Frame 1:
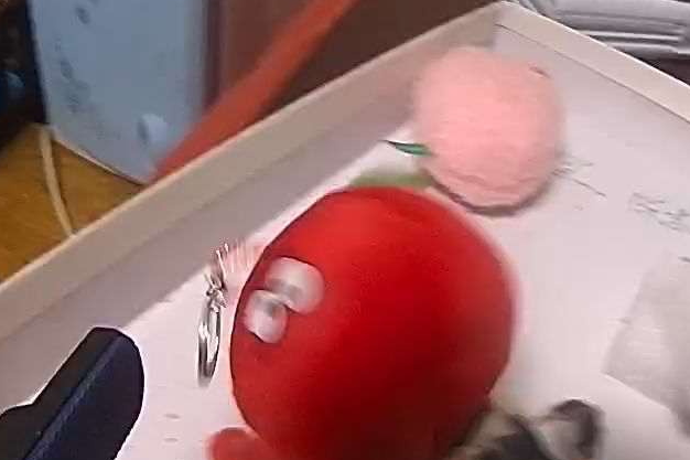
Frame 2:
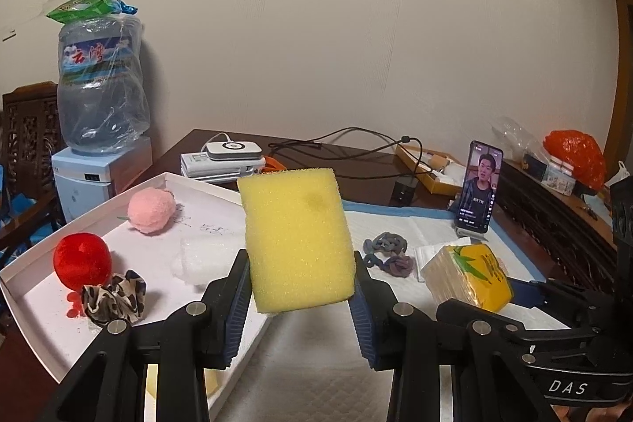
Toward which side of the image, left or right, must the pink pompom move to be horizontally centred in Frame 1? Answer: left
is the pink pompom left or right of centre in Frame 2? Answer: left
